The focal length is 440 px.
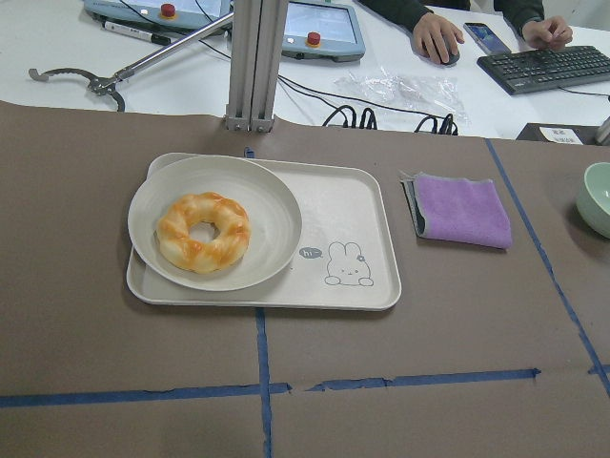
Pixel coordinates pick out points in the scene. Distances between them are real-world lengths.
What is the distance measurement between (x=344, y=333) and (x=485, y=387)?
0.163 metres

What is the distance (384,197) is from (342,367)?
0.260 metres

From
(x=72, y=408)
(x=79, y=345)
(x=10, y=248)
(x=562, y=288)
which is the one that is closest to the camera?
(x=72, y=408)

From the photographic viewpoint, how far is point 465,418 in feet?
1.496

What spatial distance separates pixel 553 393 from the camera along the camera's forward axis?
491mm

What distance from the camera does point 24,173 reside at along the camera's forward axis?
534 millimetres

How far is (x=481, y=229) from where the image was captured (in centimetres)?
59.9

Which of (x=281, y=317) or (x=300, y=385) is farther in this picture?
(x=281, y=317)

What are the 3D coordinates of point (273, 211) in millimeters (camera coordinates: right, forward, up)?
(-41, 560, 25)

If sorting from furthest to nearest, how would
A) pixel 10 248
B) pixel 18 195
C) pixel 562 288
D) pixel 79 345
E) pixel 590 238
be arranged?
pixel 590 238 → pixel 562 288 → pixel 18 195 → pixel 10 248 → pixel 79 345

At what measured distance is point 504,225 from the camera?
0.610m

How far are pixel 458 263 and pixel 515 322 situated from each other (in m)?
0.097

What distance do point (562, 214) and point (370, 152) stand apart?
0.309 m

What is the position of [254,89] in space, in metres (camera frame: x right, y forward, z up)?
(-0.068, 0.595, 0.191)

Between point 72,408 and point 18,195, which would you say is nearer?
point 72,408

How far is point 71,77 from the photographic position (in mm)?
802

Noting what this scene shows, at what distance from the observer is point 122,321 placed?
0.448m

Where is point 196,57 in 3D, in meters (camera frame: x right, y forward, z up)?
(-0.223, 0.911, 0.357)

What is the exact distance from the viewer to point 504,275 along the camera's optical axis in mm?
582

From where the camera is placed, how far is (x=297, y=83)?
36.60 inches

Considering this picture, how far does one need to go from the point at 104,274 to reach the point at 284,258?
0.195 metres

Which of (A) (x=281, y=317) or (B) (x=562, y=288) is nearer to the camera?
(A) (x=281, y=317)

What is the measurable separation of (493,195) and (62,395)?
1.932 feet
